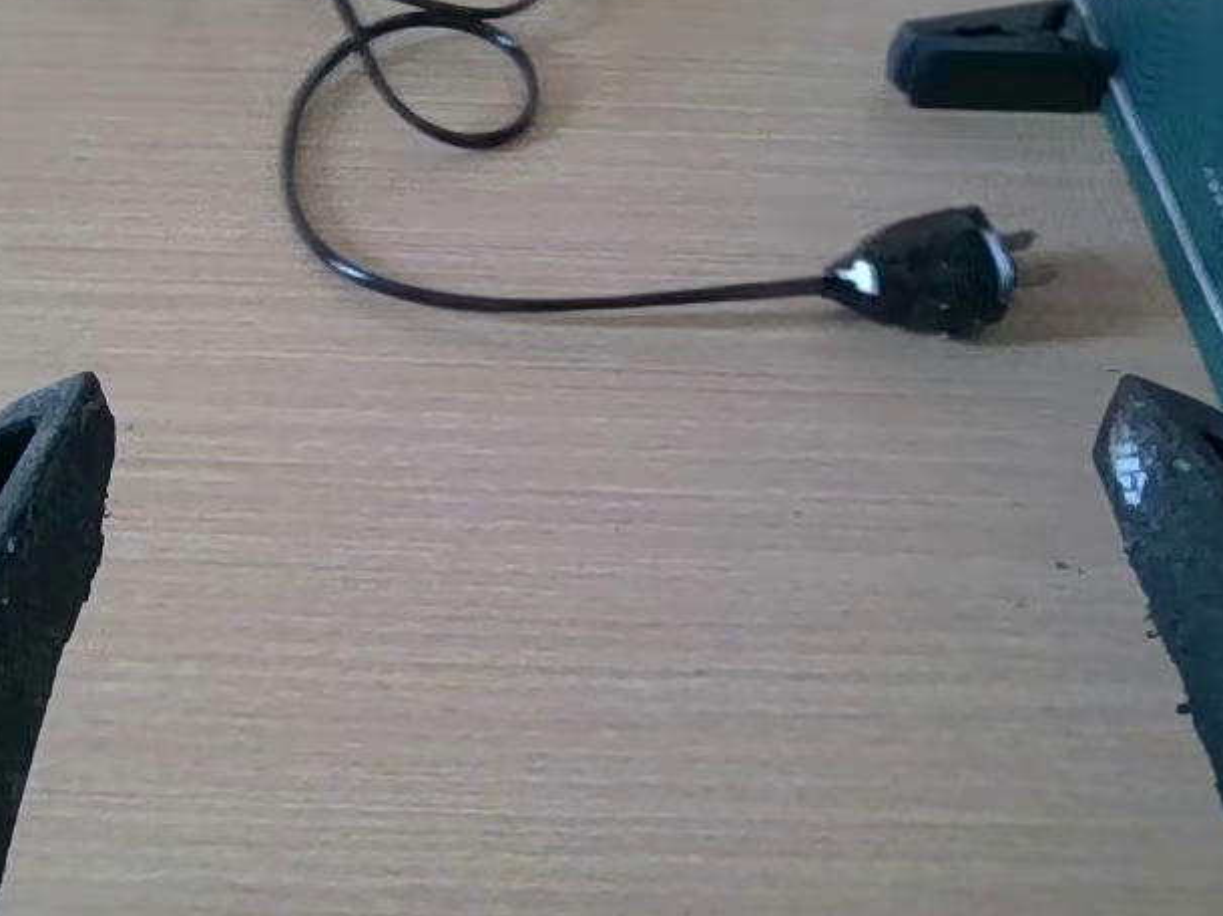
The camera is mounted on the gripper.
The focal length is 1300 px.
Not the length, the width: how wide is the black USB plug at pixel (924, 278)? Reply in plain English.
The black USB plug at pixel (924, 278): about 0.042 m.
